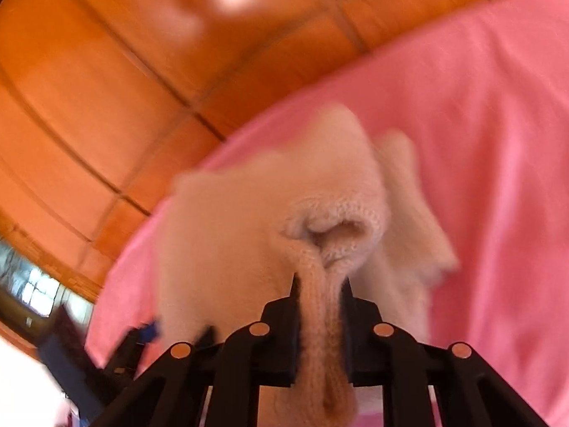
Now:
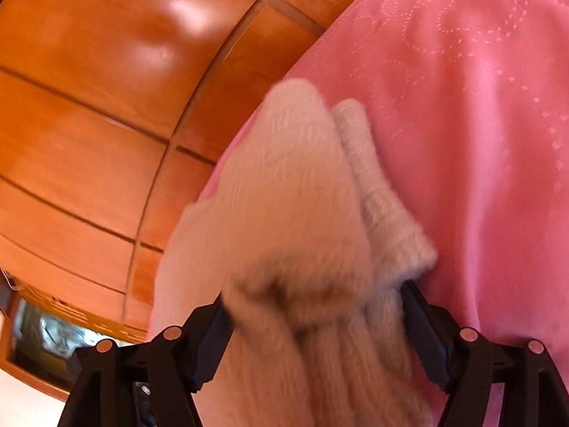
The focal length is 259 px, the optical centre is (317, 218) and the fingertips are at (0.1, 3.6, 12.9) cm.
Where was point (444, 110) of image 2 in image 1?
[479, 169]
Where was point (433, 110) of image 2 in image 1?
[471, 166]
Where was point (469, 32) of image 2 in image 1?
[509, 116]
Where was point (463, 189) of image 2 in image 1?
[486, 227]
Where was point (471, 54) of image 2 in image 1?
[507, 135]
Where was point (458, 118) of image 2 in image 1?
[489, 178]
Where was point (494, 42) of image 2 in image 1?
[527, 133]
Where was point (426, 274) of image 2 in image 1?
[450, 276]
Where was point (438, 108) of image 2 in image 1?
[475, 166]
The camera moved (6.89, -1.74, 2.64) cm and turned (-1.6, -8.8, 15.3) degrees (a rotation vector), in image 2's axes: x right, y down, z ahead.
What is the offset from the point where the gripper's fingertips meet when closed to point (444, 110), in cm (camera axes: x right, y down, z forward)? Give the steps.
Same point in image 1: (479, 169)
Lens distortion: too large to triangulate
Depth by eye: about 13.7 cm
Right of the camera: about 7.8 cm
Down from the camera: about -6.7 cm
From the fingertips = (right, down, depth) - fingertips = (7.8, -6.7, 13.7) - (0.1, 3.6, 12.9) = (7.7, -10.3, 0.8) cm
Is that point where the fingertips would close? no
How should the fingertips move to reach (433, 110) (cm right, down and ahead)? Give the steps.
Same point in image 1: (471, 166)
Lens distortion: too large to triangulate
Depth by eye: about 14.4 cm
Right of the camera: about 7.4 cm
Down from the camera: about -6.9 cm
From the fingertips = (right, down, depth) - fingertips = (7.4, -6.9, 14.4) - (0.1, 3.6, 12.9) = (7.3, -10.5, 1.5) cm
Is that point where the fingertips would close? no
